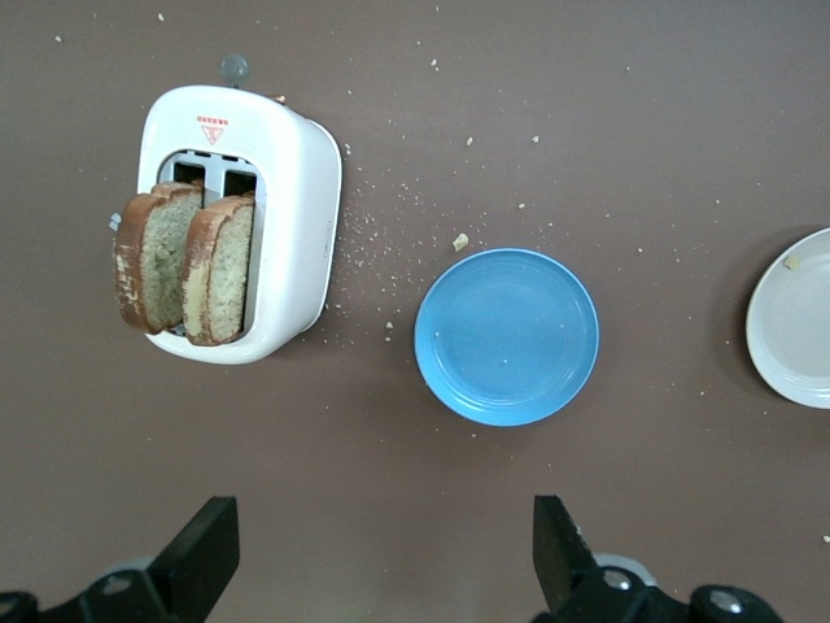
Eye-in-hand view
The blue plate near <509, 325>: offset from the fingertips, in the hand frame?
A: 10.9 cm right, 1.8 cm up and 39.7 cm forward
B: 10.9 cm left, 1.8 cm up and 39.7 cm forward
Answer: A
Left/right offset of the bread slice near <151, 236> with respect to the end effector?
A: 17.4 cm right
B: 17.4 cm left
Answer: B
Looking at this photo, what's the depth of the bread slice near <151, 236>?
A: 34.2 cm
B: 18.1 cm
Answer: A
